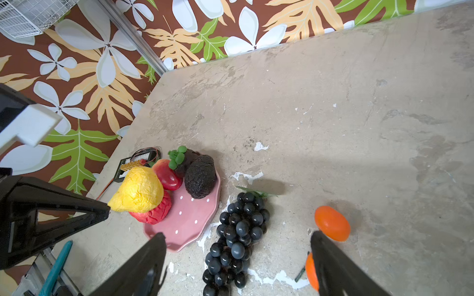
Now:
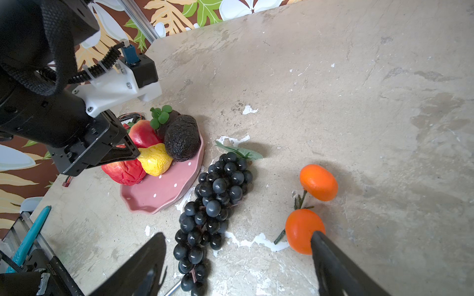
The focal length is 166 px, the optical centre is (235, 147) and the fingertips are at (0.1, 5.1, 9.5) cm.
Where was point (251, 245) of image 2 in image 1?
[273, 282]
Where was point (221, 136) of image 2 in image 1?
[235, 172]
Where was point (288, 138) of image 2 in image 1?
[299, 176]
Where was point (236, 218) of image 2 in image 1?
[257, 256]
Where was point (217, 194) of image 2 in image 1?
[240, 236]
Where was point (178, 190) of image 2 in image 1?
[199, 227]
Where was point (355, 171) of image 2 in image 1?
[364, 209]
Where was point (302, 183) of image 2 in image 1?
[316, 223]
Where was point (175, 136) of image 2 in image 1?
[194, 176]
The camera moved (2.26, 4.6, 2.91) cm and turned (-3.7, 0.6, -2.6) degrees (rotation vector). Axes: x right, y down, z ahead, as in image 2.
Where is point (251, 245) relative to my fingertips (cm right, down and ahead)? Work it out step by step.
Same point in image 1: (273, 282)
Lens distortion: small, but non-square pixels can throw off triangulation
Estimated depth: about 21.8 cm
Right of the camera: about 2.0 cm
Down from the camera: about 11.9 cm
Offset = (right, down, depth) - fingertips = (2.0, 11.9, 21.8) - (0.1, 5.1, 9.5) = (1.9, 6.8, 12.3) cm
Between the fingers? no
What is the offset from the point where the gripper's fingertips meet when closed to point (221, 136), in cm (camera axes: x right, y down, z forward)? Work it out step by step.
Same point in image 1: (235, 172)
Lens distortion: small, but non-square pixels can throw off triangulation
Estimated depth: about 32.1 cm
Right of the camera: about -2.8 cm
Down from the camera: about -2.0 cm
Offset = (right, down, depth) - fingertips = (-2.8, -2.0, 32.1) - (0.1, 5.1, 9.5) = (-2.9, -7.1, 22.6) cm
Between the fingers? no
